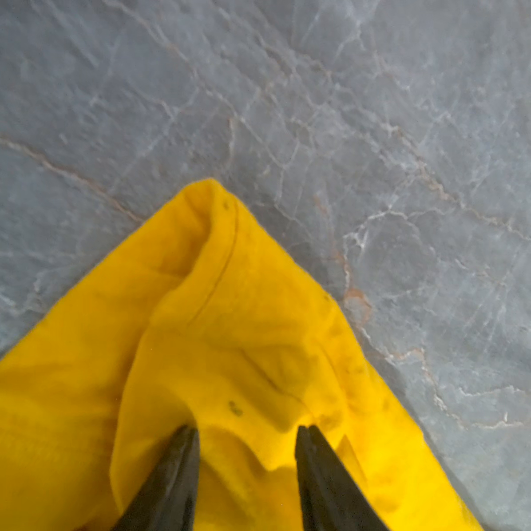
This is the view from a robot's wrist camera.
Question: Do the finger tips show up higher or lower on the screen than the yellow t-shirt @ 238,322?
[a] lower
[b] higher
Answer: [a]

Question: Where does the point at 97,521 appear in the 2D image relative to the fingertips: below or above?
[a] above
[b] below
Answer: [b]

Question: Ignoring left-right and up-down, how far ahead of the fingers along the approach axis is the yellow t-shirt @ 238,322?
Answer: 0.3 in.

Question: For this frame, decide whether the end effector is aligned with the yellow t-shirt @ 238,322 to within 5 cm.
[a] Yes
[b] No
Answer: [a]

